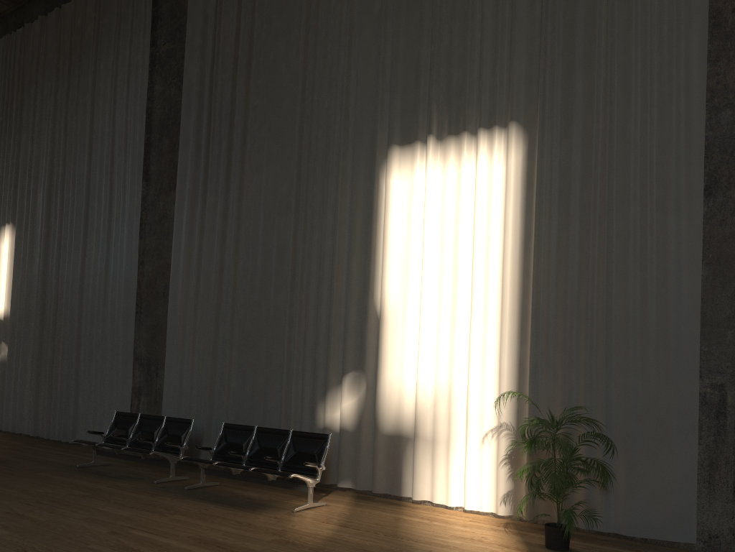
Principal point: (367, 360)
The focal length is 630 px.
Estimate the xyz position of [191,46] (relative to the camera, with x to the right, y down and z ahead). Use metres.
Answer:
(-2.88, -5.15, 10.32)

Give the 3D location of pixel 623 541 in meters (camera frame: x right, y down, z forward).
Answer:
(2.54, 1.79, 6.26)

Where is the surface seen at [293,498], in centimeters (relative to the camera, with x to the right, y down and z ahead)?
(-90, 167, 769)

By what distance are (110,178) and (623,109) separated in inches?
346

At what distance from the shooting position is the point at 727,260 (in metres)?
5.98

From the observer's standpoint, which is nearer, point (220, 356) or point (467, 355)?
point (467, 355)

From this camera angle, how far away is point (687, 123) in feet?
20.0

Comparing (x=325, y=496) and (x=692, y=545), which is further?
(x=325, y=496)

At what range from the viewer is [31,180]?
1299 centimetres

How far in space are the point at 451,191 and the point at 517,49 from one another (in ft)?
5.53

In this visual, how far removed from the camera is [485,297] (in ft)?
23.5

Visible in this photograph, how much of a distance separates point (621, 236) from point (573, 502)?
2.75m

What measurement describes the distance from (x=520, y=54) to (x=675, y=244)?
2.82 metres

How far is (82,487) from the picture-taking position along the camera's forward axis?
7752mm

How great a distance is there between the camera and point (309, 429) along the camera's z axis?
8555 mm

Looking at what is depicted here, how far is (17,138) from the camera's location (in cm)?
1332

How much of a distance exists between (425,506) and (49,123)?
1090cm

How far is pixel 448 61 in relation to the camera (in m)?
7.61

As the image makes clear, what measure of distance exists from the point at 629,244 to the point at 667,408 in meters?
1.66

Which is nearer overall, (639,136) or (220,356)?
(639,136)

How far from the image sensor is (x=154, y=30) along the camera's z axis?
439 inches

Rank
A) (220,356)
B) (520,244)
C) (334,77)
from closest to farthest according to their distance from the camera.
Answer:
(520,244)
(334,77)
(220,356)

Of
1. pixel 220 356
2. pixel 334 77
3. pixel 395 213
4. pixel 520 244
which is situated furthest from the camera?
pixel 220 356
